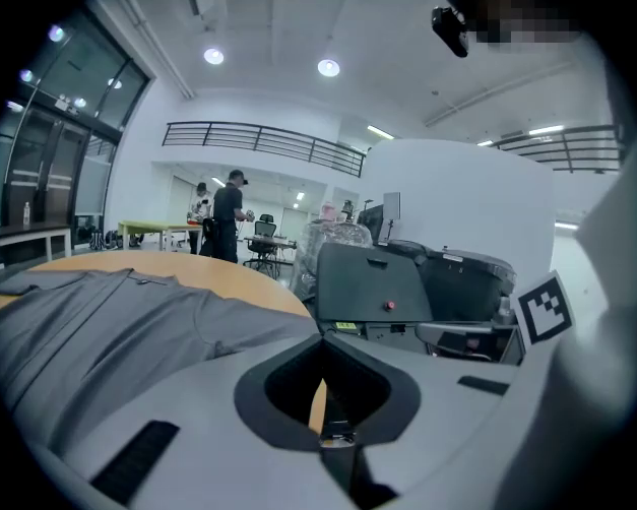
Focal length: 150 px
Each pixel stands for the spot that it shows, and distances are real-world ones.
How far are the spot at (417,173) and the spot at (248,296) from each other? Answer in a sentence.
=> In the real scene, the spot at (417,173) and the spot at (248,296) are separated by 2.81m, point to point.
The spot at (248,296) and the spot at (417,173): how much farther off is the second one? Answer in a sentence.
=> The depth gap between the spot at (248,296) and the farther spot at (417,173) is 1.62m.
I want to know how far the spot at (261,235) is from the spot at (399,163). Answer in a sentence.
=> The real-world distance between the spot at (261,235) and the spot at (399,163) is approximately 3.25m.
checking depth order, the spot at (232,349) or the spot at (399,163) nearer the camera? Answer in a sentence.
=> Of the spot at (232,349) and the spot at (399,163), the lower depth value goes to the spot at (232,349).
